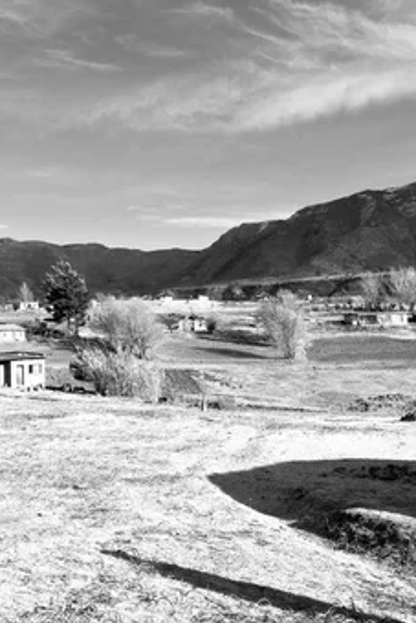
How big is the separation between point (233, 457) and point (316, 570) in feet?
28.2

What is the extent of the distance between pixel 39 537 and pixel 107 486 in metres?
3.89

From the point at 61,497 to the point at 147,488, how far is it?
1865 mm

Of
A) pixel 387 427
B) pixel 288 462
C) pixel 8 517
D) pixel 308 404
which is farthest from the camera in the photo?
pixel 308 404

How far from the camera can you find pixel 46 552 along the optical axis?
1022cm

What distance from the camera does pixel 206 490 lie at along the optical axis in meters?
15.0

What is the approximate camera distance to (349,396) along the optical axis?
5122 centimetres

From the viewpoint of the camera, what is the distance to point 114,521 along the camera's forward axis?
1210 cm

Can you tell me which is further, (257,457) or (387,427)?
(387,427)

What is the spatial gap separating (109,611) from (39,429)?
586 inches

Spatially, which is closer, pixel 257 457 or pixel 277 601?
pixel 277 601

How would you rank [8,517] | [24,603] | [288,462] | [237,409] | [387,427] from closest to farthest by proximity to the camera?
[24,603] < [8,517] < [288,462] < [387,427] < [237,409]

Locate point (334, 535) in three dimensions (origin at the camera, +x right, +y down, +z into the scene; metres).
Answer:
(2.05, 3.64, 12.38)

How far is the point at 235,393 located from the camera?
169 feet

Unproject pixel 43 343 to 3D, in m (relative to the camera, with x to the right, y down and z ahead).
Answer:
(-18.13, 3.53, 78.30)

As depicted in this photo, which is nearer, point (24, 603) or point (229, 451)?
point (24, 603)

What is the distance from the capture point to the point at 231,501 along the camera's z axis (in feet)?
47.3

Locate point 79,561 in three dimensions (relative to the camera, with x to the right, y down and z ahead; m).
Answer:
(-1.72, 3.30, 9.88)

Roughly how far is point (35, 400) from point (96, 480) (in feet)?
62.0

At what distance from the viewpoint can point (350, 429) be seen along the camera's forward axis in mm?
25400

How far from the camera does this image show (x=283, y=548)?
446 inches

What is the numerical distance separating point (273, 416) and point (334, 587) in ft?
69.9

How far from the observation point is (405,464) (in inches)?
702
